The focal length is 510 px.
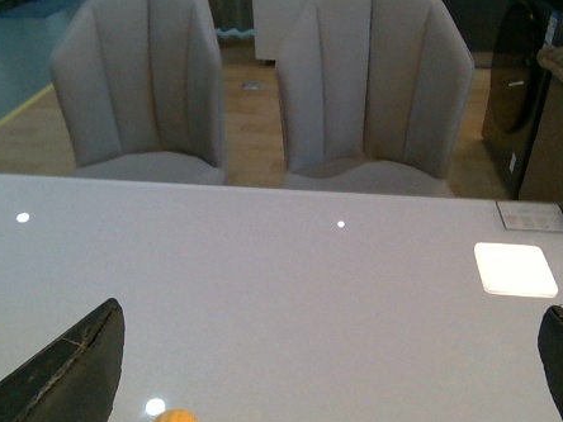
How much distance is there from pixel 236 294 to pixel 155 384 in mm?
153

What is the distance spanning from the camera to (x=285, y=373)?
0.512 m

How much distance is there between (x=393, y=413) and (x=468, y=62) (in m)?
0.891

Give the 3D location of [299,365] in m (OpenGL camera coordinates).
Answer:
(0.019, -0.159, -0.520)

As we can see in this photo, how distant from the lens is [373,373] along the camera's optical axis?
20.13 inches

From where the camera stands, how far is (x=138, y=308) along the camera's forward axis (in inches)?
23.52

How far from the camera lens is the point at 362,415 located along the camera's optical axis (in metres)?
0.470

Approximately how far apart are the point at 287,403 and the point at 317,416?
3.1 centimetres

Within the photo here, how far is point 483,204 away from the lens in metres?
0.770

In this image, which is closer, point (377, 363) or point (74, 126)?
point (377, 363)

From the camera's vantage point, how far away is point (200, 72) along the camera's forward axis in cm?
128.9

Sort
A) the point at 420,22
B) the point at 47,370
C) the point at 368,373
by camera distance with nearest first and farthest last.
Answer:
the point at 47,370, the point at 368,373, the point at 420,22

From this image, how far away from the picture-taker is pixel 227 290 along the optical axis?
0.622 metres

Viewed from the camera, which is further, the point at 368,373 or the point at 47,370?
the point at 368,373

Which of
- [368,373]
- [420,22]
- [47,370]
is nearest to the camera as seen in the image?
[47,370]

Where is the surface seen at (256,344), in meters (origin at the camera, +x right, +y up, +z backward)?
(-0.027, -0.144, -0.546)

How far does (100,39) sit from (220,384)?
1.097 m

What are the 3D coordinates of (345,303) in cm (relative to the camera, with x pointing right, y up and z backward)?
(7.6, -11.0, -59.9)

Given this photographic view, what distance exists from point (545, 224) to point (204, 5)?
93.6 centimetres

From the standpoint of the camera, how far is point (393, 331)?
0.560 meters

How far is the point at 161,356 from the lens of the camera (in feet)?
1.744

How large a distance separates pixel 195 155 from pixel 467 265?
98.8 cm
